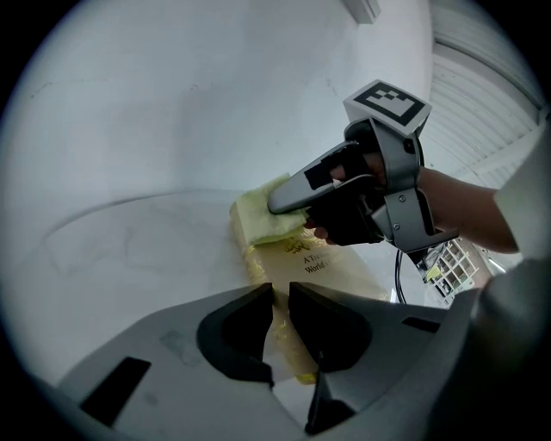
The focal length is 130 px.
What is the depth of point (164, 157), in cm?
15.1
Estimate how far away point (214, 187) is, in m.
0.246
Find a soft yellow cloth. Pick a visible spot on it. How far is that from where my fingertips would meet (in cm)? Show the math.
Where the fingertips would meet: at (286, 280), depth ≈ 11.0 cm
Soft yellow cloth: at (263, 227), depth ≈ 14.5 cm
Ahead = object depth - fingertip depth = 14.5 - 11.0 = 3.5 cm
Right of the fingertips ≈ -2.4 cm
Down from the fingertips ≈ -4.5 cm
Distance = √(ahead² + right² + down²) = √(3.5² + (-2.4)² + (-4.5)²) = 6.2 cm
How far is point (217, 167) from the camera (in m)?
0.222
